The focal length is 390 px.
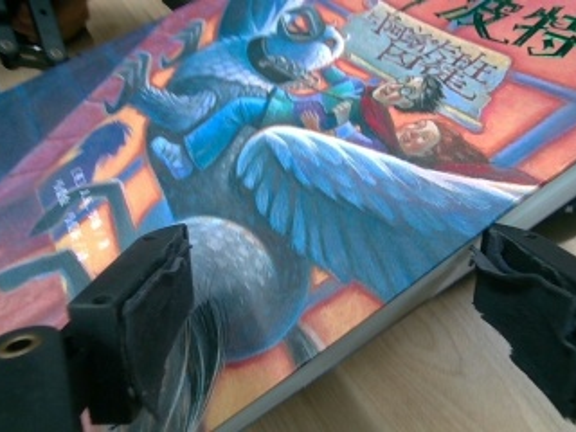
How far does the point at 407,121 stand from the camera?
0.126 metres

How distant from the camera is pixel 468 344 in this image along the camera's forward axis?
158 millimetres

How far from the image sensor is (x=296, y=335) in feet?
0.320

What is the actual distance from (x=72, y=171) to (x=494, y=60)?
5.97 inches

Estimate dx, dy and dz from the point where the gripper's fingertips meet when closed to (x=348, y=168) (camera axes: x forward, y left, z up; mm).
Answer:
(9, -6, 21)

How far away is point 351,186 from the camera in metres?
0.117

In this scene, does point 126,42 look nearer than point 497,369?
No

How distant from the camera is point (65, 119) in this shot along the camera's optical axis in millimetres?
152

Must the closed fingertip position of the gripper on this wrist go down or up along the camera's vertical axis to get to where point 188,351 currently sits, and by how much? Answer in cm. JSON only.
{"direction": "down", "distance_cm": 2.3}

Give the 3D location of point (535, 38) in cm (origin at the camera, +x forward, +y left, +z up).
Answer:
(13.4, -8.7, 6.3)

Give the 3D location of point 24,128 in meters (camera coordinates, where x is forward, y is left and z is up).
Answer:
(0.153, 0.101, 0.034)

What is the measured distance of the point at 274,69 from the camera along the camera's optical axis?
0.497 feet

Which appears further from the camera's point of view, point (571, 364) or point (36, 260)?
point (36, 260)

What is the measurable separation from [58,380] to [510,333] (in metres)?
0.081

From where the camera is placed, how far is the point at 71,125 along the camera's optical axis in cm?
15.0

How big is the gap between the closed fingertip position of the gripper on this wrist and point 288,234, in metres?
0.012

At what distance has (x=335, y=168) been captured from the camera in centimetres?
12.2

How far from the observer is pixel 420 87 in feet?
0.436

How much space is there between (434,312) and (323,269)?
86 millimetres

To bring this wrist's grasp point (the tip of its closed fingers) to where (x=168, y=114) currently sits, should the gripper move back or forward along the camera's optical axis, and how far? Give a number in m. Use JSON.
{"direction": "forward", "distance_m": 0.035}

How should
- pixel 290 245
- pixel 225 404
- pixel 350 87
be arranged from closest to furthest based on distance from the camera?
pixel 225 404
pixel 290 245
pixel 350 87

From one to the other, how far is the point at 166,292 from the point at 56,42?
8.77 inches

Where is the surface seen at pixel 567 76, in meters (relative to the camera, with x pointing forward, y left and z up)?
(0.122, -0.090, 0.045)

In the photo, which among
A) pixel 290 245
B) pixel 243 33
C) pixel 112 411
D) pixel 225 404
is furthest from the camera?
pixel 243 33

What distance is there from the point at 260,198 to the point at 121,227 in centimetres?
4.3

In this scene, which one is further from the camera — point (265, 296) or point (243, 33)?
point (243, 33)
